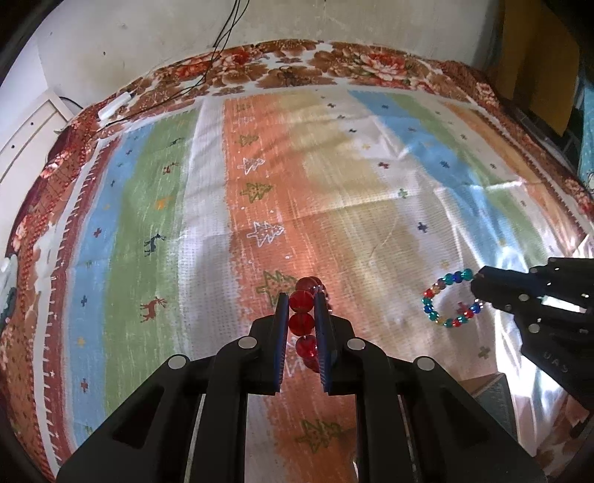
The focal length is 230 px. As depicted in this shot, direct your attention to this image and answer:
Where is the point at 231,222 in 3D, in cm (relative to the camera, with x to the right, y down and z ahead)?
(-8.5, -2.8, 26.8)

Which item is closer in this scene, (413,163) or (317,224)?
(317,224)

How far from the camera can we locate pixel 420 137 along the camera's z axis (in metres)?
0.383

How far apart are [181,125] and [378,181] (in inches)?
16.58

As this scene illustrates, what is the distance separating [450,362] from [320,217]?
0.224 meters

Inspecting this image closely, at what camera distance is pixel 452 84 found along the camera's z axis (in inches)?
24.08

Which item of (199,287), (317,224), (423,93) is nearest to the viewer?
(199,287)

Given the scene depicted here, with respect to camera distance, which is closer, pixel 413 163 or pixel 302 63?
pixel 413 163

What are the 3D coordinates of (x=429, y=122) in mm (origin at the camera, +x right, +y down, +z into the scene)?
(316, -303, 435)

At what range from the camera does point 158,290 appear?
21.4 cm

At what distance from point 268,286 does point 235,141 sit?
271 millimetres

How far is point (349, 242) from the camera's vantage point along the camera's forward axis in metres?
0.253

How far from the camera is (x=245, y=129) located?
1.240 ft

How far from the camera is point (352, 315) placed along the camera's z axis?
211mm

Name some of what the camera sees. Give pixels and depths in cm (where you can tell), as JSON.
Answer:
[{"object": "striped bedspread", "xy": [167, 230], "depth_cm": 25.7}, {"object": "brown box", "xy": [490, 390]}, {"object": "multicolour bead bracelet", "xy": [446, 303]}, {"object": "red bead bracelet", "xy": [303, 323]}]

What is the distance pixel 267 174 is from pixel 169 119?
36.1 cm

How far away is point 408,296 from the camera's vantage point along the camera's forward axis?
0.716ft

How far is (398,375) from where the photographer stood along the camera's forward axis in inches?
2.38
